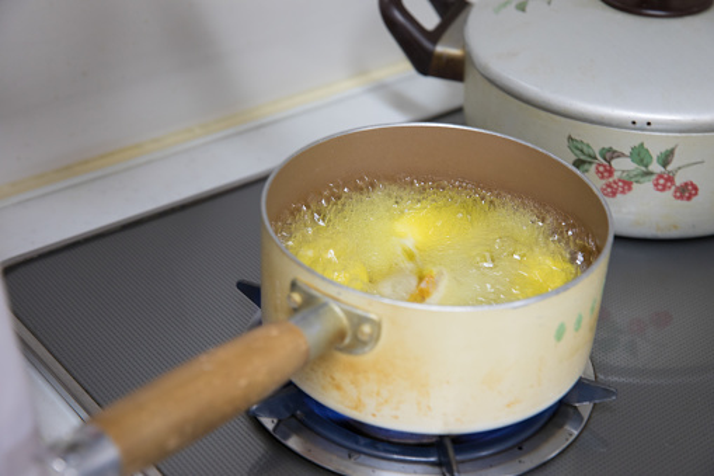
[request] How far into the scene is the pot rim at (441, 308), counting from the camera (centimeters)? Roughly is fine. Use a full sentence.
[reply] The pot rim at (441, 308) appears at a camera distance of 58 cm.
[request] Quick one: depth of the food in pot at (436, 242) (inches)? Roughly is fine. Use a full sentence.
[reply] From the lens, the food in pot at (436, 242) is about 29 in away.
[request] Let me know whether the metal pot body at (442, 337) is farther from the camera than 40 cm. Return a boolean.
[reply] True
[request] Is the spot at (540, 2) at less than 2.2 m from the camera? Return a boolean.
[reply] True
